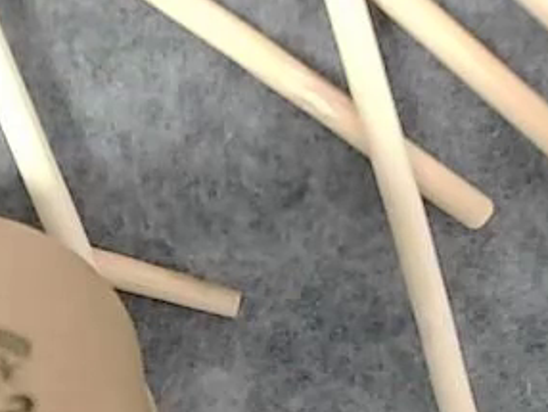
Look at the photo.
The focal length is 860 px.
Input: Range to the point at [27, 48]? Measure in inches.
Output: 5.6 in
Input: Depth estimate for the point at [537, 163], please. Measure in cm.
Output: 14.5 cm
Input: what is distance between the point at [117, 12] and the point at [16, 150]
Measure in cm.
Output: 2.8 cm
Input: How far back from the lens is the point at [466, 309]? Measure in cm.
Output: 14.5 cm
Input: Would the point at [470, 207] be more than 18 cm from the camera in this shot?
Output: Nope
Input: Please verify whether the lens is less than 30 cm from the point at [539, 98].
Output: Yep
